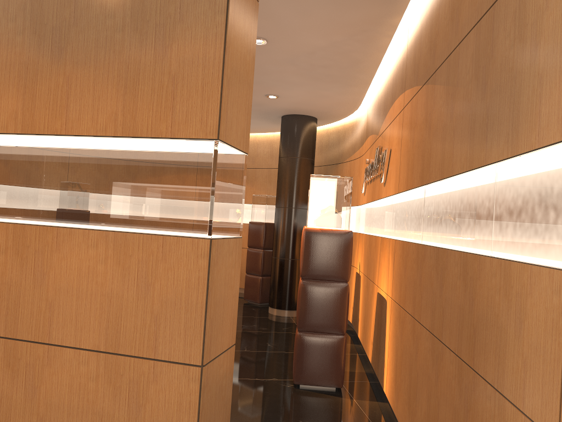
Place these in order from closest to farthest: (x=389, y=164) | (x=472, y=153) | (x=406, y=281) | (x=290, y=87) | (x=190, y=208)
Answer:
(x=190, y=208)
(x=472, y=153)
(x=406, y=281)
(x=389, y=164)
(x=290, y=87)

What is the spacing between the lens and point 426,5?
3622 millimetres

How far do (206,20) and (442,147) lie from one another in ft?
5.34

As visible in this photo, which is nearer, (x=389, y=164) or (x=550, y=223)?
(x=550, y=223)

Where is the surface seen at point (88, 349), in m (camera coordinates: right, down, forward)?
(-0.83, 0.59, 2.09)

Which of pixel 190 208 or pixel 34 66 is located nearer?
pixel 190 208

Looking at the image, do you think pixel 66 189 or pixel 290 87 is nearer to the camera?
pixel 66 189

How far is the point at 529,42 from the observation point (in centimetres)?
183

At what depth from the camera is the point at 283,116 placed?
8.16 m

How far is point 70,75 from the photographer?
2152mm

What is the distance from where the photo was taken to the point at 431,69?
3.34m

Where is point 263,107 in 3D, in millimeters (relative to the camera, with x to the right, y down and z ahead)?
(-274, -1630, 7708)

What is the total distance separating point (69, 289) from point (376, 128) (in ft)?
14.9

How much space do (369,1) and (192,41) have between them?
2.30 meters

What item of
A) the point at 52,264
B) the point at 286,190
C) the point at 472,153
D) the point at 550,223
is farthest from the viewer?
the point at 286,190

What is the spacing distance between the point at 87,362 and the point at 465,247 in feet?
6.02

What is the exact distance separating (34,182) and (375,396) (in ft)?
11.5

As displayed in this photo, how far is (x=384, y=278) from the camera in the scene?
467 cm

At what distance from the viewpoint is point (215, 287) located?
2.04 meters

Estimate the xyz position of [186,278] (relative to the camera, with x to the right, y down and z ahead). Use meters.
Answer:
(-0.39, 0.28, 1.99)

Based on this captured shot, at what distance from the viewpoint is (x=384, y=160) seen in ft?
16.2

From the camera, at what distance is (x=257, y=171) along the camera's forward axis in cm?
1006

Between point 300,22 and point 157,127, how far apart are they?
2719mm
